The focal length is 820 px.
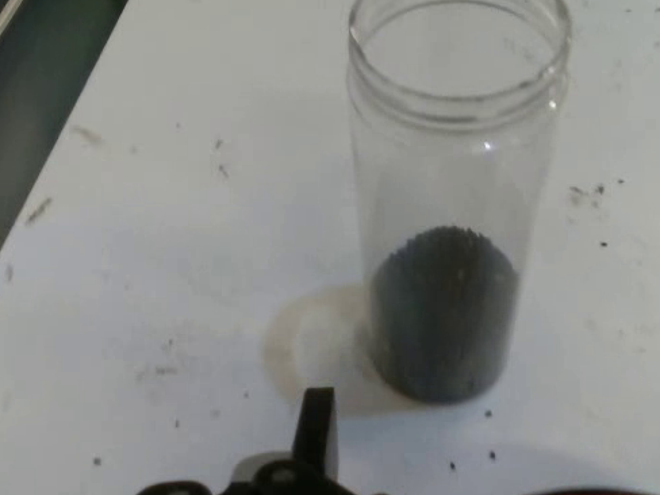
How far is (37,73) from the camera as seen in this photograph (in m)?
0.781

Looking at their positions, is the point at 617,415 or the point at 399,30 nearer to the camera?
the point at 399,30

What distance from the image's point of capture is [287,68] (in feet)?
1.603

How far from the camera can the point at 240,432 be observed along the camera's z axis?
1.173ft

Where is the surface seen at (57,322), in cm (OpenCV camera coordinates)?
(-13.0, 3.6, 39.9)

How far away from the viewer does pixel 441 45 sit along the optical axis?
10.27 inches

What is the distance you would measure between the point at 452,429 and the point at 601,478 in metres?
0.063

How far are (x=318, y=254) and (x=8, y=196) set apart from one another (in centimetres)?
46.7

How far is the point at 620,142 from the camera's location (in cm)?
43.3

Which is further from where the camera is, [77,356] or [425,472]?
[77,356]

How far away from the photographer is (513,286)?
29.8 cm

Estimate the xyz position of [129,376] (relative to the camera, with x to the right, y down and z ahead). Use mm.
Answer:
(-92, 59, 378)

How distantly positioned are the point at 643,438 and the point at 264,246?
0.650ft

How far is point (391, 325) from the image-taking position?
31.5 cm

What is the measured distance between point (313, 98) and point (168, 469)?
22.6 centimetres

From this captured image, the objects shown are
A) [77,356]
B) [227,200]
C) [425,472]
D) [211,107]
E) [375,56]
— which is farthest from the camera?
[211,107]

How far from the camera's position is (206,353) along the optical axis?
38.1 centimetres

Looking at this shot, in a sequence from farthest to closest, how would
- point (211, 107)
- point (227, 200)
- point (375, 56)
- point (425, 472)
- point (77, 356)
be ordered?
point (211, 107) → point (227, 200) → point (77, 356) → point (425, 472) → point (375, 56)

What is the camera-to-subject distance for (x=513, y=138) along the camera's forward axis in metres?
0.223

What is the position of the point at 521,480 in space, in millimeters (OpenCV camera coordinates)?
(79, 96, 333)

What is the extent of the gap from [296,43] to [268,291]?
0.579ft

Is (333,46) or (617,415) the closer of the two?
(617,415)

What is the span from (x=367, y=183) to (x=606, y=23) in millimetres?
299
